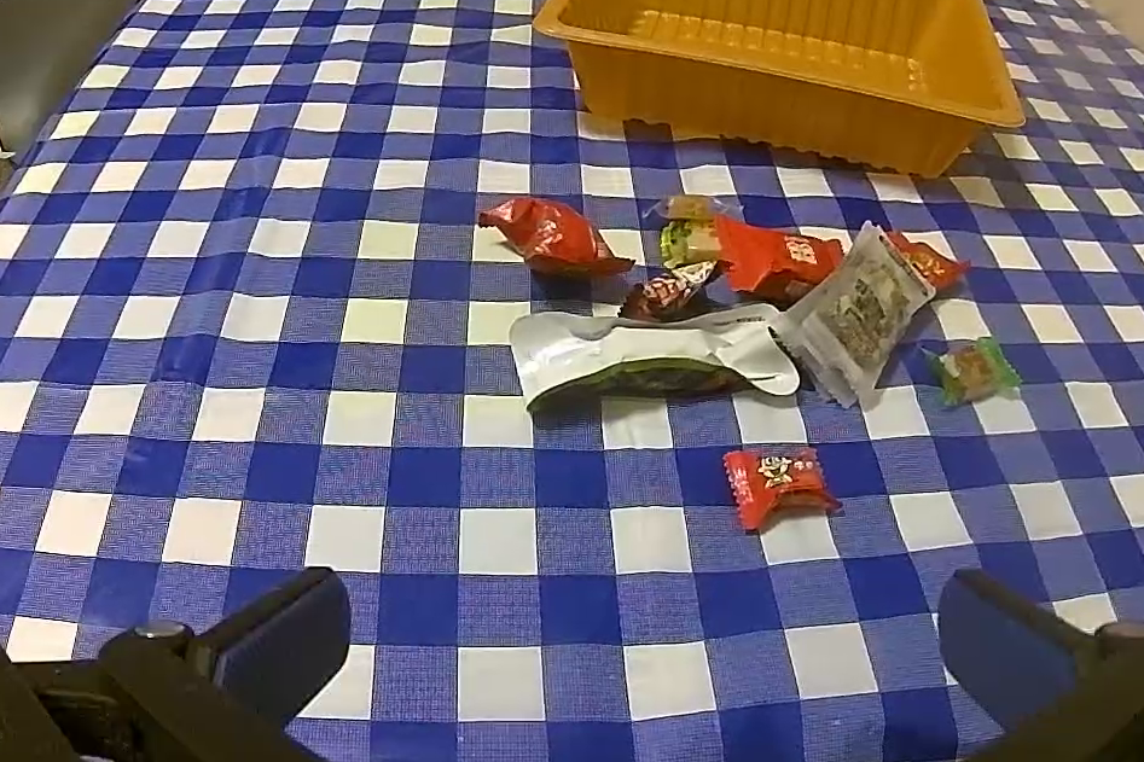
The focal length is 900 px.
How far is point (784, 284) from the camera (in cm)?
40.3
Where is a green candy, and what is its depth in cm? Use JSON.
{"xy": [970, 370], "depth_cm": 38.3}
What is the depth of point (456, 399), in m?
0.361
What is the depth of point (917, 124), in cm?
47.6
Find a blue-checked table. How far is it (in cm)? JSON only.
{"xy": [245, 342], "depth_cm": 36.6}
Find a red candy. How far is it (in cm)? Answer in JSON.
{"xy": [777, 482], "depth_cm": 33.2}
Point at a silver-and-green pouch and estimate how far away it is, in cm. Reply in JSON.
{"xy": [646, 366], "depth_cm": 35.5}
